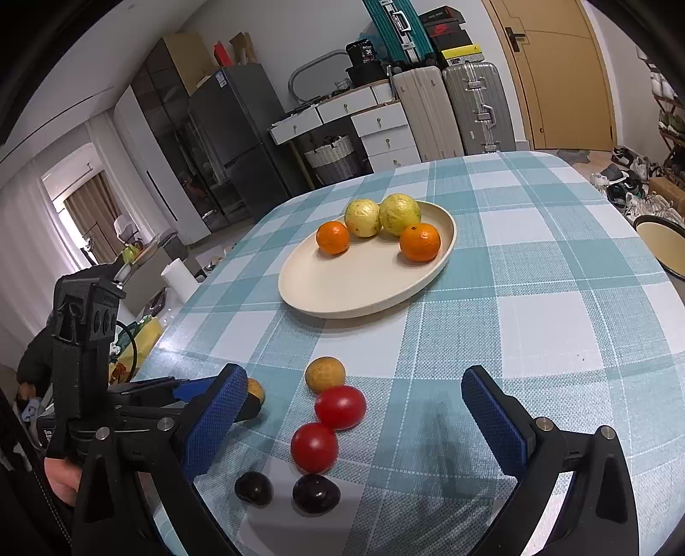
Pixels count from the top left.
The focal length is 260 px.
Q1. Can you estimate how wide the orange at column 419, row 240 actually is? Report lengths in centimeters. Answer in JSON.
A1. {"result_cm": 3.9}

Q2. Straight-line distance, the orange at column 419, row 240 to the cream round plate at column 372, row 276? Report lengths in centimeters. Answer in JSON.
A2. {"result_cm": 6.2}

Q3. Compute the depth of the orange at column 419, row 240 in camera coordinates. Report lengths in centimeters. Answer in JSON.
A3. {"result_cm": 23.1}

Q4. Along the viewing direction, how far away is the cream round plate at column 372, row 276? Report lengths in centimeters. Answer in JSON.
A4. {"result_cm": 26.4}

